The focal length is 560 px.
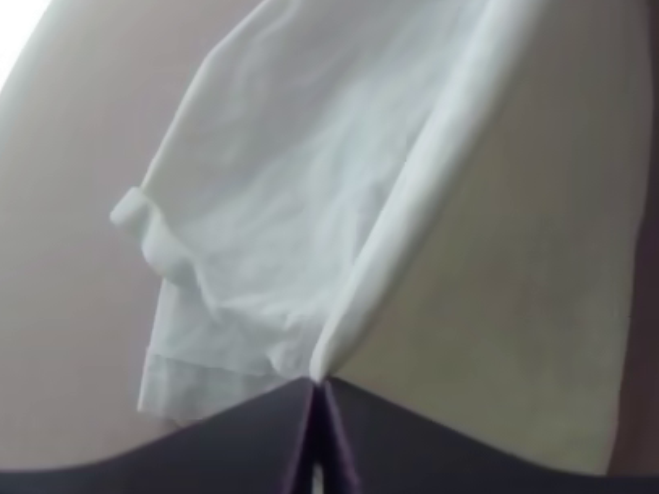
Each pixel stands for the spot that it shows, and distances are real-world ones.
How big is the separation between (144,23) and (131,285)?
0.580ft

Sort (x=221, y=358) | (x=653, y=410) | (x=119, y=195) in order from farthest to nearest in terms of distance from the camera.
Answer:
1. (x=119, y=195)
2. (x=221, y=358)
3. (x=653, y=410)

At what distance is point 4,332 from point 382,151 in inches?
9.91

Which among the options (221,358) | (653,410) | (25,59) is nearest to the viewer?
(653,410)

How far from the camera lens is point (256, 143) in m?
0.24

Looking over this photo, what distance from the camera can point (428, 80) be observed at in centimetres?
22.0

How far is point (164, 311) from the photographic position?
0.24 meters

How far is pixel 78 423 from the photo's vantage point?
259 mm

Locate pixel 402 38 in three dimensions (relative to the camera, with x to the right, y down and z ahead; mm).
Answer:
(33, -94, 237)

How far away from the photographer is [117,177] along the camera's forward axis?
296mm

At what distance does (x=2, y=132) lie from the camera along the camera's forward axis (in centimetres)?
35.8

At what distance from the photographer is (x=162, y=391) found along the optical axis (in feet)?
0.79

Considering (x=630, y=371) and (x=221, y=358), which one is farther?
(x=221, y=358)

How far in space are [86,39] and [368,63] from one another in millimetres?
226

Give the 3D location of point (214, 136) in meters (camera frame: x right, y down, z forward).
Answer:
(-0.051, -0.049, 0.243)

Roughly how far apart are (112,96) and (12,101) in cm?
11.7

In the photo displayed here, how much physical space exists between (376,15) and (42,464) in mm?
289

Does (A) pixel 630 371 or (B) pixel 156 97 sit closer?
(A) pixel 630 371

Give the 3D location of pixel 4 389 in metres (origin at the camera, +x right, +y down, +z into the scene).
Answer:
(-0.194, 0.085, 0.286)

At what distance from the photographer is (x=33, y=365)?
0.924ft

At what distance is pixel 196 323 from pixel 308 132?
3.79 inches

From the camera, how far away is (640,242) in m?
0.18

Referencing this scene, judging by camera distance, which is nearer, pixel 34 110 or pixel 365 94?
pixel 365 94
